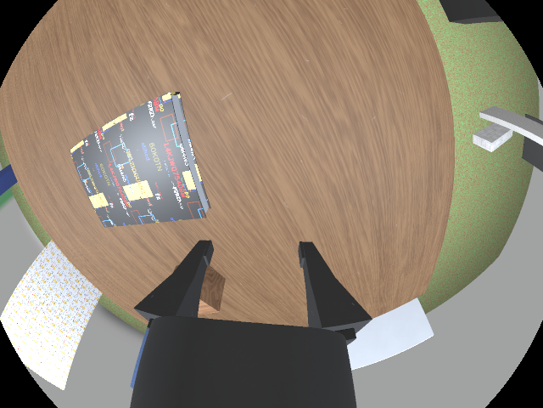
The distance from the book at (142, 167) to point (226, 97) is 0.10 m.
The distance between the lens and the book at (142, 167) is 0.14 m.
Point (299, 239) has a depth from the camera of 0.21 m.
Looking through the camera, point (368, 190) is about 0.17 m away.
